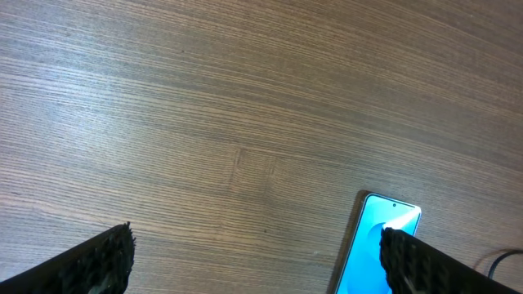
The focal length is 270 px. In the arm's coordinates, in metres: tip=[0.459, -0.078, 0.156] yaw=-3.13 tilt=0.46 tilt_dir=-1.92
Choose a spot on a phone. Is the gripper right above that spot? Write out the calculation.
Phone: pixel (387, 212)
Going straight down, the gripper lands at: (231, 178)
Error right in the picture ~ 0.169 m
Error up in the picture ~ -0.040 m
Picture right, in the arm's axes = (cos(yaw), sin(yaw)) = (cos(-3.13), sin(-3.13)) = (-1.000, -0.012)
Picture up, in the arm's axes = (-sin(yaw), cos(yaw)) = (0.012, -1.000)
Move = error right * picture right + error up * picture up = 0.169 * (-1.000, -0.012) + (-0.040) * (0.012, -1.000) = (-0.169, 0.038) m
New position = tip + move = (0.459, -0.078) + (-0.169, 0.038) = (0.290, -0.040) m
Distance to move = sqrt((-0.169)**2 + 0.038**2) = 0.173 m
Lined up (within 0.02 m)? 0.173 >= 0.02, so no
